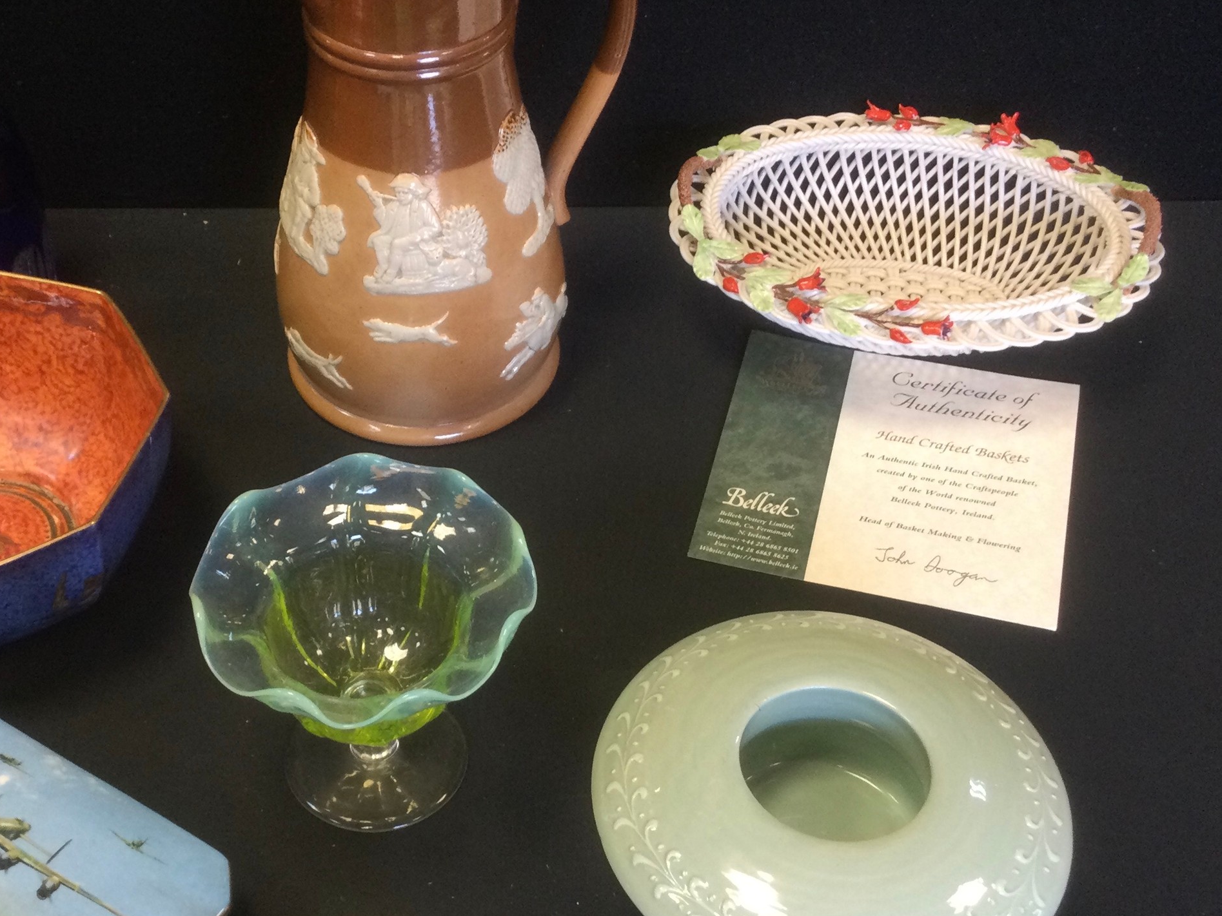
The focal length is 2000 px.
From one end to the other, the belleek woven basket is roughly 0.22 m.
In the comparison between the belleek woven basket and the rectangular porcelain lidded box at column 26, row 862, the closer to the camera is the rectangular porcelain lidded box.
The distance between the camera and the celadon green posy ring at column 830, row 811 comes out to 0.69 m.
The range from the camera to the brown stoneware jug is 0.75 m.
